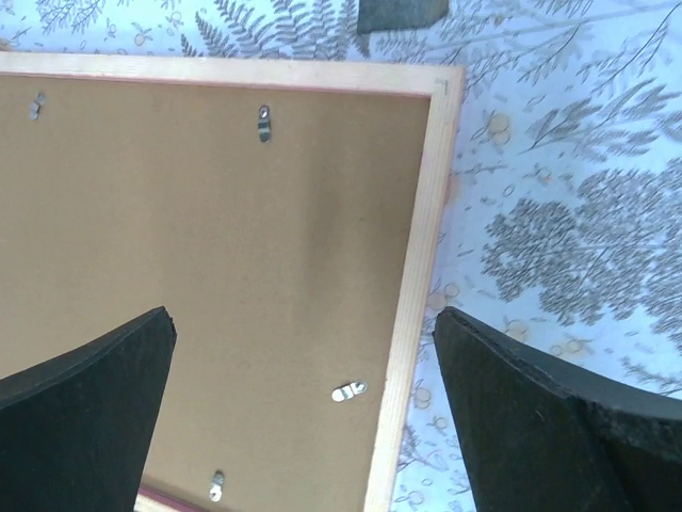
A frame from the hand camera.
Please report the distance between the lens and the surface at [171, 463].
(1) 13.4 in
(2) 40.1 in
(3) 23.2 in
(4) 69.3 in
(1) 13.4 in
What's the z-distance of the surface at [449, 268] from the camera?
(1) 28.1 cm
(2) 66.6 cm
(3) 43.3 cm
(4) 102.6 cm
(1) 28.1 cm
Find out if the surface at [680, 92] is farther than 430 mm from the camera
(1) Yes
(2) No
(2) No
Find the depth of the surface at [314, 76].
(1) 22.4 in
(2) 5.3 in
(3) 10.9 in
(3) 10.9 in
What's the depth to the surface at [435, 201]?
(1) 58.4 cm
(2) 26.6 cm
(2) 26.6 cm
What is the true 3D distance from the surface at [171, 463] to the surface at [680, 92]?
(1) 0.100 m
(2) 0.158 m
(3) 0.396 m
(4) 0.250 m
(3) 0.396 m
